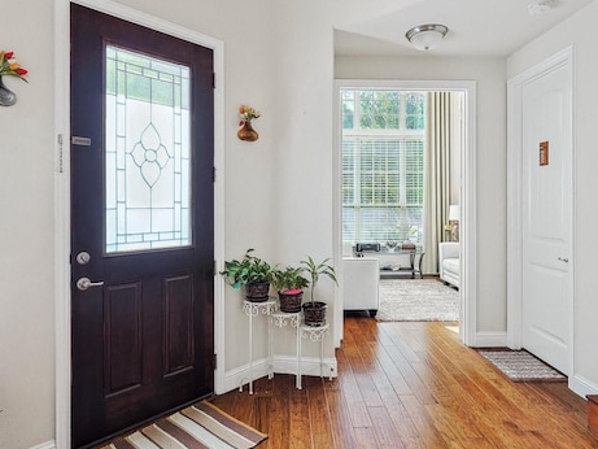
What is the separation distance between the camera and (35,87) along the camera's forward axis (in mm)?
1881

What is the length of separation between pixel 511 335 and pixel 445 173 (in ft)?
13.7

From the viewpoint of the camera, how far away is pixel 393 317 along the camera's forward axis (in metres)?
4.66

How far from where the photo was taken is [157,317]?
2438mm

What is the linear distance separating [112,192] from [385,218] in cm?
581

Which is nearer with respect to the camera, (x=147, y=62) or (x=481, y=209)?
(x=147, y=62)

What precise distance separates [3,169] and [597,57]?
3.32m

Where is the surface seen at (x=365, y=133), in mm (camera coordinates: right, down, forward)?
(1188, -1653, 7367)

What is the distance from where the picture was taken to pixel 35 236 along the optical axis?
6.30ft

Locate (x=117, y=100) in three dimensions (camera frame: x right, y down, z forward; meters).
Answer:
(-0.98, -0.67, 2.19)

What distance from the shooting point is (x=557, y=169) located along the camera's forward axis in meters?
3.05

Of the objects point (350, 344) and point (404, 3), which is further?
point (350, 344)

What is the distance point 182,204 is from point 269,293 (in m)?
0.92

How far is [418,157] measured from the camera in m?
7.39

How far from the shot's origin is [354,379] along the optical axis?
303 cm

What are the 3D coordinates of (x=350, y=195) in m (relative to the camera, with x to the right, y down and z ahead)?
(0.93, -0.53, 7.38)

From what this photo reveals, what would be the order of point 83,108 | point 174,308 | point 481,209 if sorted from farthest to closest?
1. point 481,209
2. point 174,308
3. point 83,108

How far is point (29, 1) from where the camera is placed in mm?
1834

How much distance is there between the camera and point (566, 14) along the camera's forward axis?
2709 mm

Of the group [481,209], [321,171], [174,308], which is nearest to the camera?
[174,308]

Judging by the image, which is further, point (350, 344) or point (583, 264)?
point (350, 344)

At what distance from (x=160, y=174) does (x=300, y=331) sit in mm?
1407

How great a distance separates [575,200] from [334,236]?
5.62 ft
